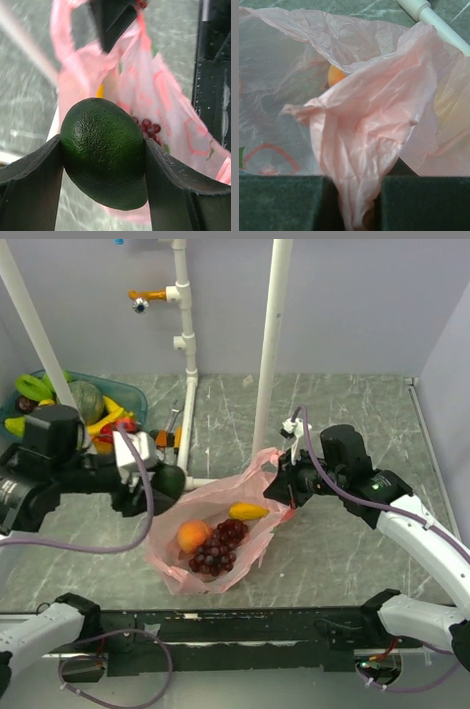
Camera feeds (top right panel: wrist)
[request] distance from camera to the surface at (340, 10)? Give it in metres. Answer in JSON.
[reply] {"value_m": 0.433}
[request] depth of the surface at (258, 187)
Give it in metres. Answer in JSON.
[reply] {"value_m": 0.035}
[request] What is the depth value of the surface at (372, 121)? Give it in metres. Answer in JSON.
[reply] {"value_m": 0.094}
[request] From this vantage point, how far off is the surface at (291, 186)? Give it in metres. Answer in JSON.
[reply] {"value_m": 0.034}
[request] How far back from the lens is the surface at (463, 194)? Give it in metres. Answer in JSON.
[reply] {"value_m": 0.029}
